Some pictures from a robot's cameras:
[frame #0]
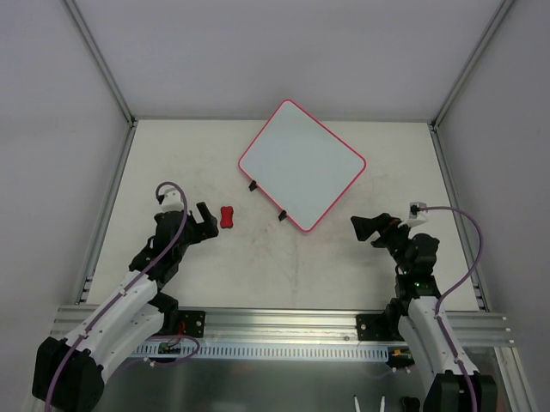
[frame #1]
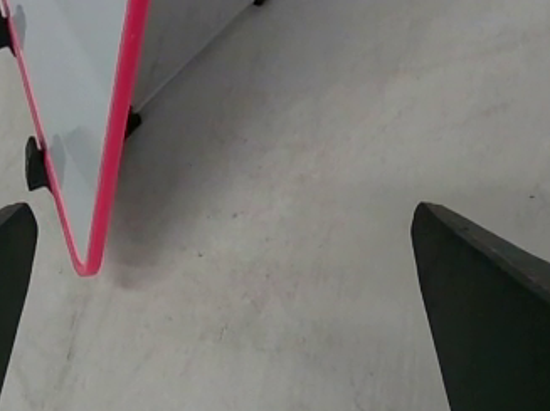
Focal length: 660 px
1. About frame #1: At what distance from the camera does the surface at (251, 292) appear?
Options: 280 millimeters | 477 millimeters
280 millimeters
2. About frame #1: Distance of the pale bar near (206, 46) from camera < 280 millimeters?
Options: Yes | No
No
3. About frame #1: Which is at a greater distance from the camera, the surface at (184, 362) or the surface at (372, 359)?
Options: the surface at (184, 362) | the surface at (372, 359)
the surface at (184, 362)
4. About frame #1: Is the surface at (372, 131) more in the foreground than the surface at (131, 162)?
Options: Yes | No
Yes
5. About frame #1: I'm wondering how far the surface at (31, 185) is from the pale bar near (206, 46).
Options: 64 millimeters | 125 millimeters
125 millimeters
